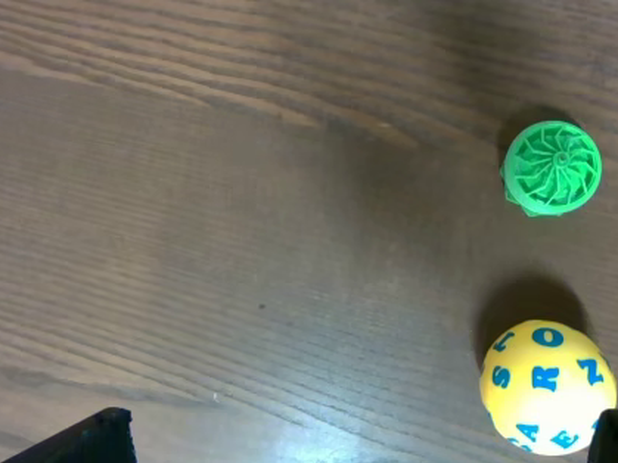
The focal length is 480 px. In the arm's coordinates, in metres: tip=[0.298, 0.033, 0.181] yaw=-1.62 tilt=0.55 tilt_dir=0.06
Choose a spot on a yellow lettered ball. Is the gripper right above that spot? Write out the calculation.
Yellow lettered ball: at (549, 382)
Where the gripper would land: (372, 352)
Error right in the picture ≈ 0.082 m
Error up in the picture ≈ -0.007 m
Picture right, in the arm's axes = (cos(yaw), sin(yaw)) = (cos(-1.62), sin(-1.62)) = (-0.049, -0.999)
Picture up, in the arm's axes = (-sin(yaw), cos(yaw)) = (0.999, -0.049)
Move = error right * picture right + error up * picture up = 0.082 * (-0.049, -0.999) + (-0.007) * (0.999, -0.049) = (-0.011, -0.082) m
New position = tip + move = (0.298, 0.033) + (-0.011, -0.082) = (0.287, -0.049) m
Distance to move = sqrt((-0.011)^2 + (-0.082)^2) = 0.083 m
Lined up (within 0.02 m)? 0.083 >= 0.02, so no
